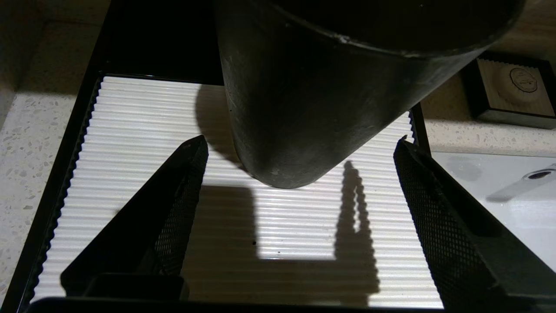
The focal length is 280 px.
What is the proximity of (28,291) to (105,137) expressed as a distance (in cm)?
7.9

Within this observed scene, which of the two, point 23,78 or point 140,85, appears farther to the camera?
point 23,78

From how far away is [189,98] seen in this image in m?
0.174

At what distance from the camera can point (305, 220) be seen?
0.503 feet

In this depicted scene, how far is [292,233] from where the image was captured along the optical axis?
14.9cm

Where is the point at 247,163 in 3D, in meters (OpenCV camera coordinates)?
(-0.015, 0.002, 0.144)

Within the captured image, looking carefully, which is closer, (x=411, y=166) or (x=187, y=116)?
(x=411, y=166)

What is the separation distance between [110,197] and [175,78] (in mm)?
81

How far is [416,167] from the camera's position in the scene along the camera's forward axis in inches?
4.14

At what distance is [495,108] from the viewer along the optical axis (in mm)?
264

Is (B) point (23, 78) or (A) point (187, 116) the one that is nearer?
(A) point (187, 116)

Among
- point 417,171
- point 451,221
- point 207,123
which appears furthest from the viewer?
point 207,123

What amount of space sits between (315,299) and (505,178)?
0.304 metres

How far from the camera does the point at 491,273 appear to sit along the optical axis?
67 mm

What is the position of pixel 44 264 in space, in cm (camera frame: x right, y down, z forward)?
(-10.6, 4.8, 12.7)

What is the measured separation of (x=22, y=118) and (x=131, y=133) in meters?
0.131

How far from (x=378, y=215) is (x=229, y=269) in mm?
87

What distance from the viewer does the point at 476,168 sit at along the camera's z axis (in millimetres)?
297

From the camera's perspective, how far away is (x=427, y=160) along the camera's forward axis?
0.104m

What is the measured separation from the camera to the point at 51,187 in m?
0.139

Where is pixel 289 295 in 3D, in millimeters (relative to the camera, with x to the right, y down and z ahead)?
(6, 65, 135)

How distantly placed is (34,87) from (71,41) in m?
0.055

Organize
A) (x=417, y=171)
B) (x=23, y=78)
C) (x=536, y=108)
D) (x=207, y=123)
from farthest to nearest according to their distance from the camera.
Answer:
(x=536, y=108) > (x=23, y=78) > (x=207, y=123) > (x=417, y=171)
